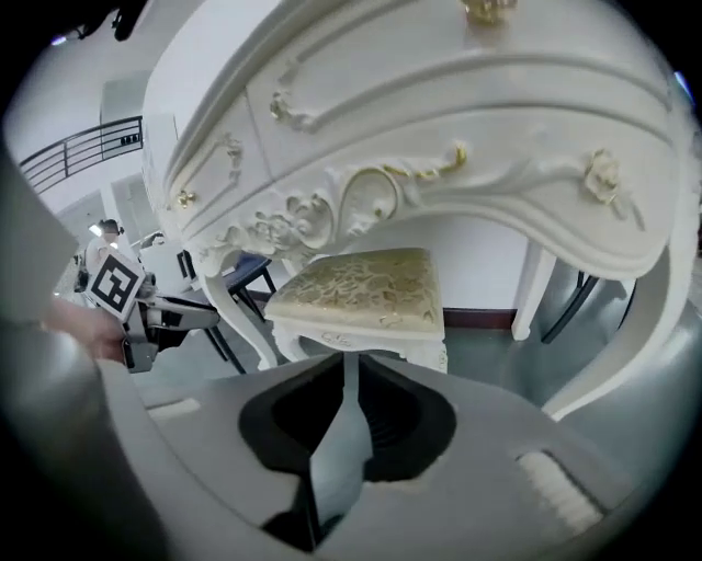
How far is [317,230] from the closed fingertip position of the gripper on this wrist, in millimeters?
102

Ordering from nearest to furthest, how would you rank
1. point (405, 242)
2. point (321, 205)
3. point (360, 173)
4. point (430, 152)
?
point (430, 152), point (360, 173), point (321, 205), point (405, 242)

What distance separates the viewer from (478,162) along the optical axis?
2.43 inches

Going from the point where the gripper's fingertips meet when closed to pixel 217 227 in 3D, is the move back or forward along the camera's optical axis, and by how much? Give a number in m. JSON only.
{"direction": "forward", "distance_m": 0.105}

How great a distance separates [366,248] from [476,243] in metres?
0.366

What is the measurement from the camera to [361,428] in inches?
17.22

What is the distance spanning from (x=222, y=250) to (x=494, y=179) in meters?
0.342

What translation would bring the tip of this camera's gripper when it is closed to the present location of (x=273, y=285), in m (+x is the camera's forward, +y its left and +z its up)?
(0.608, 0.352, 0.019)

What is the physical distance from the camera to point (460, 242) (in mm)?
453

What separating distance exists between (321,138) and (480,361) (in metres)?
0.751

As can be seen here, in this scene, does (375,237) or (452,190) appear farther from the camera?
(375,237)

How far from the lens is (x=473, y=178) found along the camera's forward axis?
6.7cm

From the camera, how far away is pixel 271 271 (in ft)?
2.735

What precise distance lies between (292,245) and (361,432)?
61.0cm

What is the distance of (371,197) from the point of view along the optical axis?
0.339ft

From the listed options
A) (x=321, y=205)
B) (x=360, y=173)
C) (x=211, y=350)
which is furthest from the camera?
(x=211, y=350)

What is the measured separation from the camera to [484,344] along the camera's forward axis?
53.0cm

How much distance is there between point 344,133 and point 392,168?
4.2cm

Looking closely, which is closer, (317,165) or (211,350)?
(317,165)

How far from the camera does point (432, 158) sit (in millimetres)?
73

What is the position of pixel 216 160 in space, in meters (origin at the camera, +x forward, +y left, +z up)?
(0.150, 0.174, 0.150)

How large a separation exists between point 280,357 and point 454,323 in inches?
31.07

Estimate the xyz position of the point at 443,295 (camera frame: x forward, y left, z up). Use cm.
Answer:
(57.7, -34.1, -6.5)

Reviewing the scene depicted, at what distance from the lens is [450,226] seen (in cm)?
44.1

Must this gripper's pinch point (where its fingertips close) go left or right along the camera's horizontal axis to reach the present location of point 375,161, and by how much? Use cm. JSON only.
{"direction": "right", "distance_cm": 2.1}

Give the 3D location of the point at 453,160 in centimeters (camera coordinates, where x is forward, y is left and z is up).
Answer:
(6.8, -5.3, 6.1)

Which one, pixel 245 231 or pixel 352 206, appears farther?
pixel 245 231
